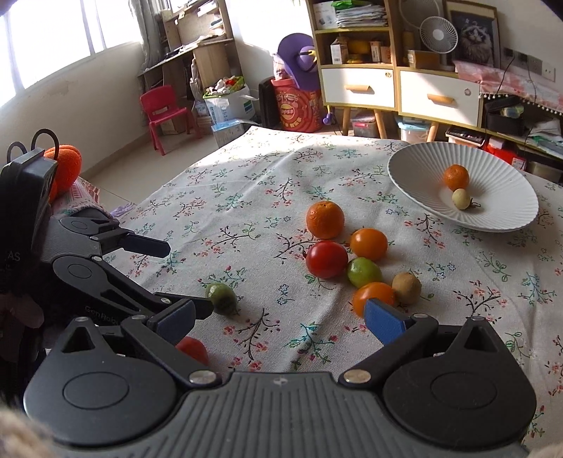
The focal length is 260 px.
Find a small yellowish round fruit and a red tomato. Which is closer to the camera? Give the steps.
Small yellowish round fruit: pixel (407, 286), depth ≈ 18.8 cm
Red tomato: pixel (327, 256), depth ≈ 22.8 cm
Depths: 18.8 < 22.8
Answer: small yellowish round fruit
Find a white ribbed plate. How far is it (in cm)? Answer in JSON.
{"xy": [501, 194], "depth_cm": 25.0}
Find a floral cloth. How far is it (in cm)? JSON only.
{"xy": [229, 217], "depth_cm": 35.1}
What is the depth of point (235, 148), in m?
0.542
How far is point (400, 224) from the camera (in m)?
0.268
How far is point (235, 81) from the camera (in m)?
1.496
